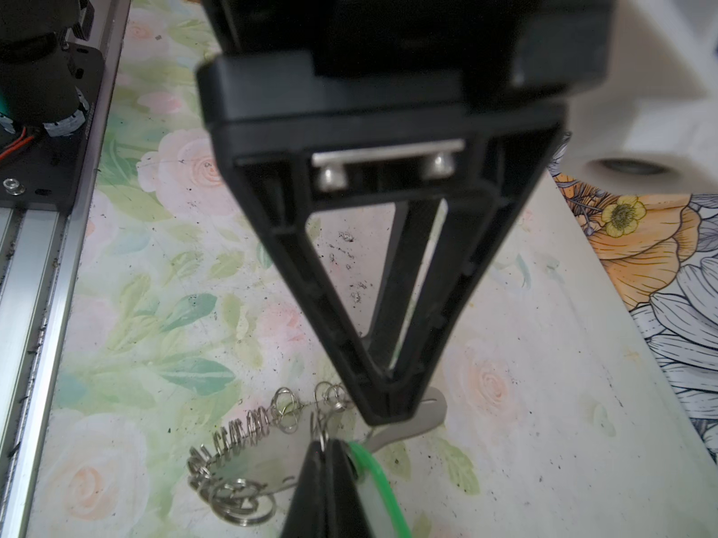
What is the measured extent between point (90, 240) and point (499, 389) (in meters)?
0.418

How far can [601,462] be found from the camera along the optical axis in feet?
1.165

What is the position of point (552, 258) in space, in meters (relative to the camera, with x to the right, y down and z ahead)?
(0.295, -0.015, 0.505)

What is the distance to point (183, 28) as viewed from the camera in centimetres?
39.9

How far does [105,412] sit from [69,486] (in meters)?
0.041

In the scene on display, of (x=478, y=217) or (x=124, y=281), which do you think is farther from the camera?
(x=124, y=281)

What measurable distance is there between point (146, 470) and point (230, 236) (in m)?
0.189

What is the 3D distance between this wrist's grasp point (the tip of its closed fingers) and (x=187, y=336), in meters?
0.189

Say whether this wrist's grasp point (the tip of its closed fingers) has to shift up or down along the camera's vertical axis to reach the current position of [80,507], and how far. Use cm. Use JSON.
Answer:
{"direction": "down", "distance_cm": 8.3}

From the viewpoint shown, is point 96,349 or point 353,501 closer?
point 353,501

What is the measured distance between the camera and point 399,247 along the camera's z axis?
104mm

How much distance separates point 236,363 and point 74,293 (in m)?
0.135

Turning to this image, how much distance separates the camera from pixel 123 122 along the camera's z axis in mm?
295

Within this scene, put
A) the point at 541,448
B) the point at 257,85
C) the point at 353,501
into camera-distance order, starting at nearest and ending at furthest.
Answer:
the point at 257,85 → the point at 353,501 → the point at 541,448

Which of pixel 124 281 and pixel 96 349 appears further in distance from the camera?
pixel 124 281

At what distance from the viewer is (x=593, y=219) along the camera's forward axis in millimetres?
614

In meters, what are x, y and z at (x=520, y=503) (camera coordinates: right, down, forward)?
(0.148, 0.203, 0.290)

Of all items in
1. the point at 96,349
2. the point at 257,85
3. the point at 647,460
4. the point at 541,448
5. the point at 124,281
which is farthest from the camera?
the point at 647,460

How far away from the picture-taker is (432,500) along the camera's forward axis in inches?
10.07

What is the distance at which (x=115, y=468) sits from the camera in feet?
0.577

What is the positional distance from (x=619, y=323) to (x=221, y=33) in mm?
617

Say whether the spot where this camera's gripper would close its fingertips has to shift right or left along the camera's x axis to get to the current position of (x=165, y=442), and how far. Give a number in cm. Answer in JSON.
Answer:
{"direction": "left", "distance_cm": 12.6}

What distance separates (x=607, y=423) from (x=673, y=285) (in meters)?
0.266

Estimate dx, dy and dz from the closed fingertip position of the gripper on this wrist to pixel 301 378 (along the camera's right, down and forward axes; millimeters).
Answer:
(-41, 34, 161)

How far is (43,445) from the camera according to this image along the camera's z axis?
0.166 m

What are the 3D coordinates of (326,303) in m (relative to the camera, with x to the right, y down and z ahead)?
(-0.008, 0.008, 0.070)

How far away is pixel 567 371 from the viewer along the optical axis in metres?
0.400
